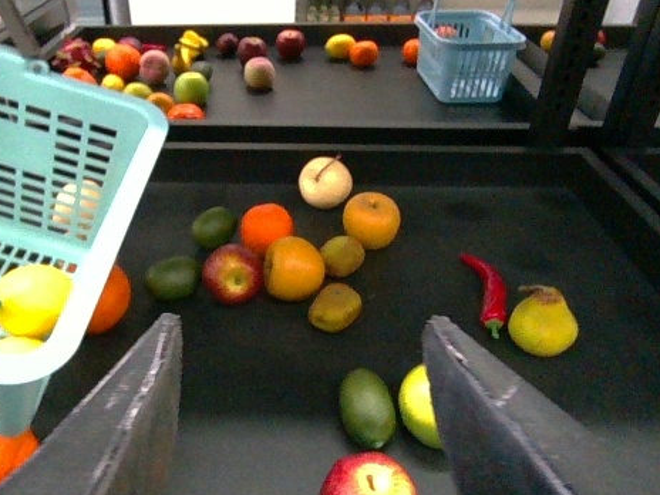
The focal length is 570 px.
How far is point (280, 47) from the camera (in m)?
1.884
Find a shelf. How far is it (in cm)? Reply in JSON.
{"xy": [222, 431], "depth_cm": 59.2}
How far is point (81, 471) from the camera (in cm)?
6.5
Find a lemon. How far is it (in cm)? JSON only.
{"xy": [544, 319], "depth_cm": 66.0}
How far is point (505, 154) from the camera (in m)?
1.017
